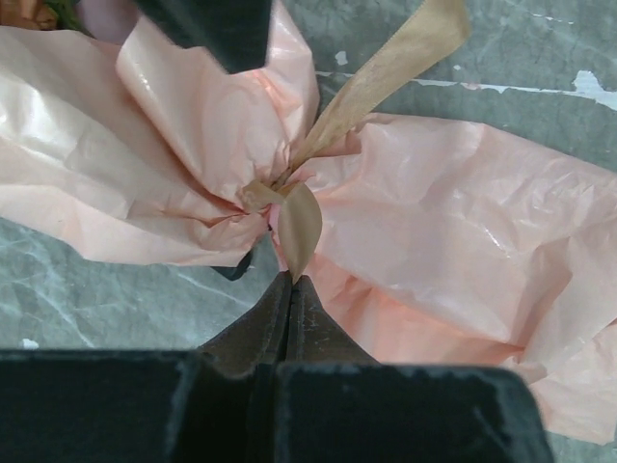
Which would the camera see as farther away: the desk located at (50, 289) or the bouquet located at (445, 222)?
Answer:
desk
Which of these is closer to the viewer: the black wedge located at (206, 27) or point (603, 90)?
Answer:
black wedge located at (206, 27)
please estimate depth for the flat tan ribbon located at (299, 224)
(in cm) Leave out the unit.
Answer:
14.7
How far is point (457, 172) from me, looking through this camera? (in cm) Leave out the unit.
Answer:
19.1
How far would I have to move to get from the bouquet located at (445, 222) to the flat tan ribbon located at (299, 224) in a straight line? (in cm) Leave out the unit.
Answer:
7.9
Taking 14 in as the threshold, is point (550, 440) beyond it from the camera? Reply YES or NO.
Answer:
NO
